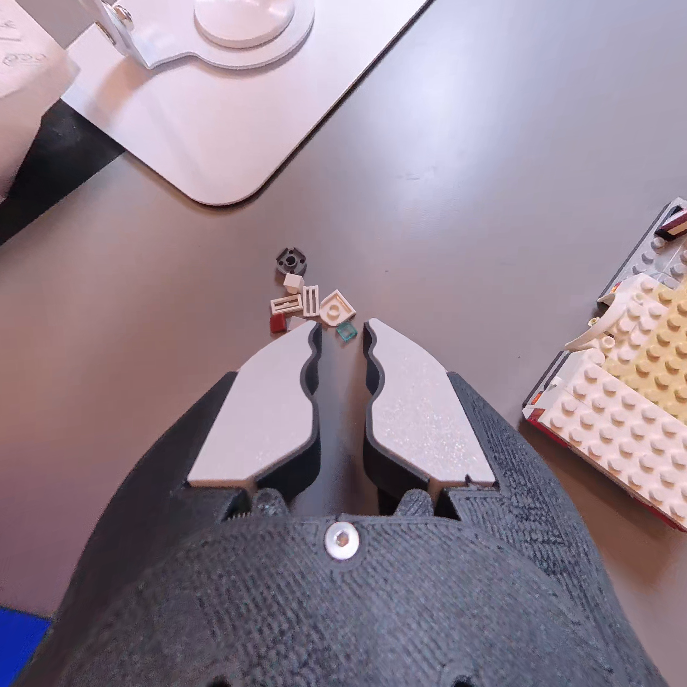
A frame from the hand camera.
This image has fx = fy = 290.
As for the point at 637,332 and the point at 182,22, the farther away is the point at 182,22.
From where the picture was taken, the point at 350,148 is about seventeen centimetres away.
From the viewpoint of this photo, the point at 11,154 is fifteen centimetres away.
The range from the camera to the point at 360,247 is sixteen centimetres.
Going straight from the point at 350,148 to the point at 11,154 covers eighteen centimetres.
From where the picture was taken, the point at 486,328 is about fourteen centimetres away.
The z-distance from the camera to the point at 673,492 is eleven centimetres.
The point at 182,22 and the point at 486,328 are twenty-six centimetres apart.
